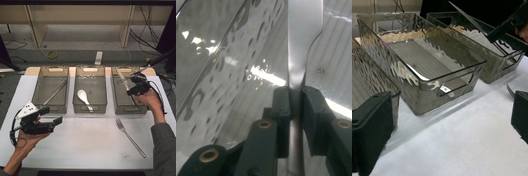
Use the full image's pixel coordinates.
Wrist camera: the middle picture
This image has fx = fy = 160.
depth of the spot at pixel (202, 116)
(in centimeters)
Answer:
approximately 13.7 cm
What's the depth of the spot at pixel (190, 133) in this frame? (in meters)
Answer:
approximately 0.131 m
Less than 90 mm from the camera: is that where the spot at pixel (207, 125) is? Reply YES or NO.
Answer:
NO
